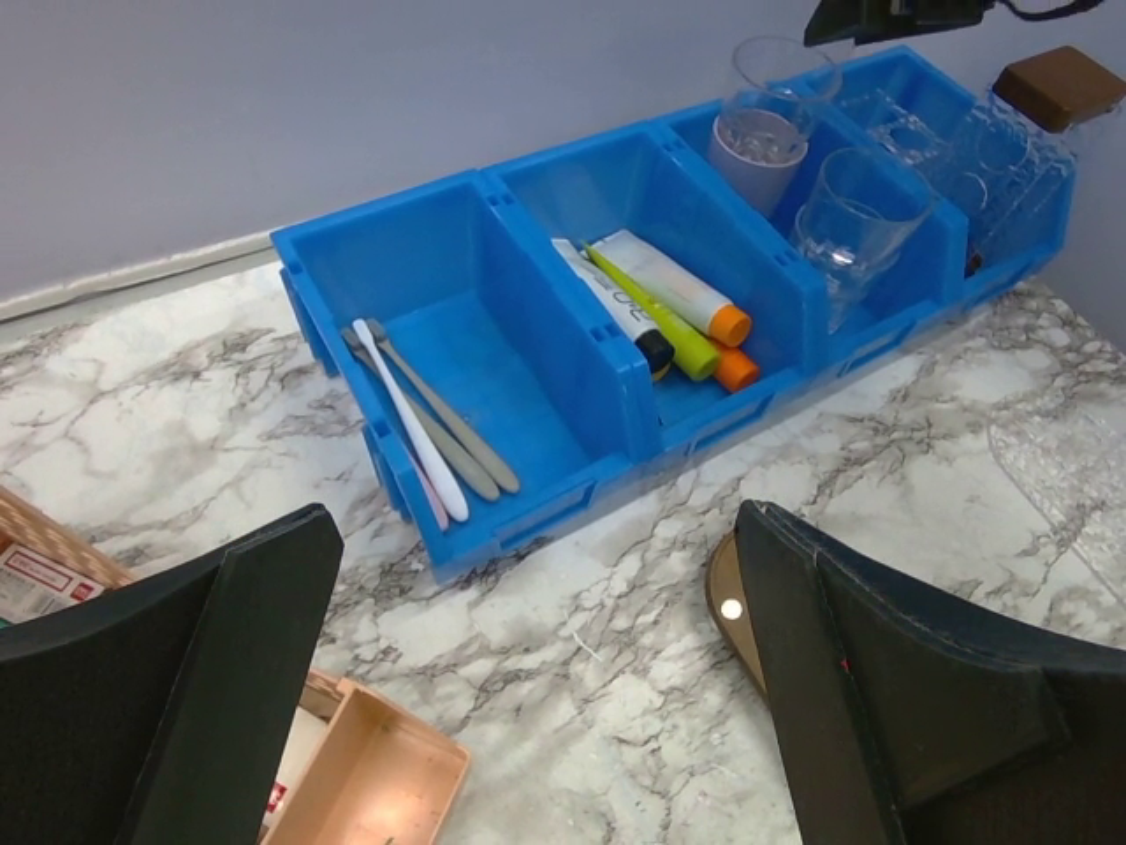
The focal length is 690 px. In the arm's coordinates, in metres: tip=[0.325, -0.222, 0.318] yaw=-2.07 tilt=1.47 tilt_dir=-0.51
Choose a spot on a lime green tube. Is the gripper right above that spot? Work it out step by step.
Lime green tube: pixel (697, 356)
Where the gripper would land: (505, 754)
Offset right in the picture ≈ 0.131 m
Offset up in the picture ≈ 0.266 m
Picture right, in the arm's axes = (cos(yaw), sin(yaw)) = (cos(-2.07), sin(-2.07)) = (-0.479, -0.878)
Picture up, in the arm's axes = (-sin(yaw), cos(yaw)) = (0.878, -0.479)
Move = offset right * picture right + offset up * picture up = 0.131 * (-0.479, -0.878) + 0.266 * (0.878, -0.479) = (0.171, -0.242) m
Target = tip + move = (0.325, -0.222) + (0.171, -0.242) = (0.496, -0.464) m
Distance to move = sqrt(0.171^2 + (-0.242)^2) = 0.296 m
Lined up (within 0.02 m)? 0.296 >= 0.02, so no
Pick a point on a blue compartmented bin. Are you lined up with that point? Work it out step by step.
Blue compartmented bin: pixel (451, 263)
Where the gripper would land: (505, 754)
Offset right in the picture ≈ -0.058 m
Offset up in the picture ≈ 0.342 m
Picture right, in the arm's axes = (cos(yaw), sin(yaw)) = (cos(-2.07), sin(-2.07)) = (-0.479, -0.878)
Picture up, in the arm's axes = (-sin(yaw), cos(yaw)) = (0.878, -0.479)
Move = offset right * picture right + offset up * picture up = -0.058 * (-0.479, -0.878) + 0.342 * (0.878, -0.479) = (0.328, -0.113) m
Target = tip + move = (0.325, -0.222) + (0.328, -0.113) = (0.653, -0.335) m
Distance to move = sqrt(0.328^2 + (-0.113)^2) = 0.347 m
Lined up (within 0.02 m)? 0.347 >= 0.02, so no
